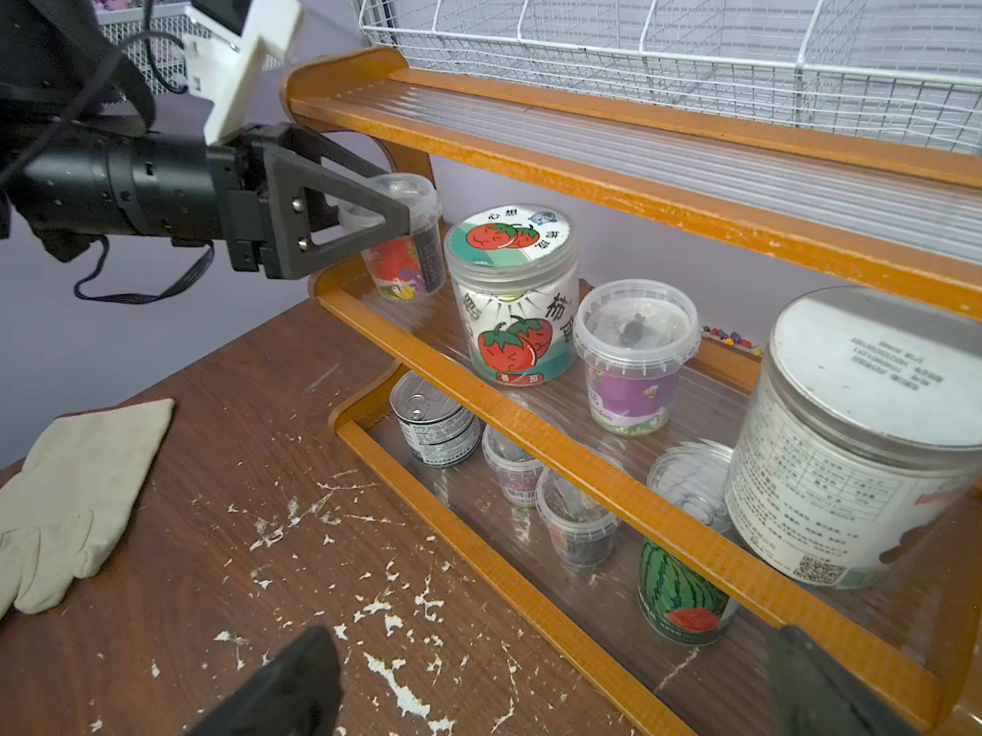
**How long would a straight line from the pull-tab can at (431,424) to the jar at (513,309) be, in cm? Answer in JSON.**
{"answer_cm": 17.1}

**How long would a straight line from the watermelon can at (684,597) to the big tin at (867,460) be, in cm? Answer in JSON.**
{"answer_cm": 15.7}

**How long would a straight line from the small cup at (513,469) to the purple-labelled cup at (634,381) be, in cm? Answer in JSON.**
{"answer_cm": 15.3}

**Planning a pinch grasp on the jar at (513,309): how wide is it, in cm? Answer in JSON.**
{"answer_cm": 7.4}

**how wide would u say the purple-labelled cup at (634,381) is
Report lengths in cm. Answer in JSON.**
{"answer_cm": 6.1}

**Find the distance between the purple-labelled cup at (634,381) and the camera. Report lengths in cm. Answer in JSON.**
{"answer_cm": 24.4}

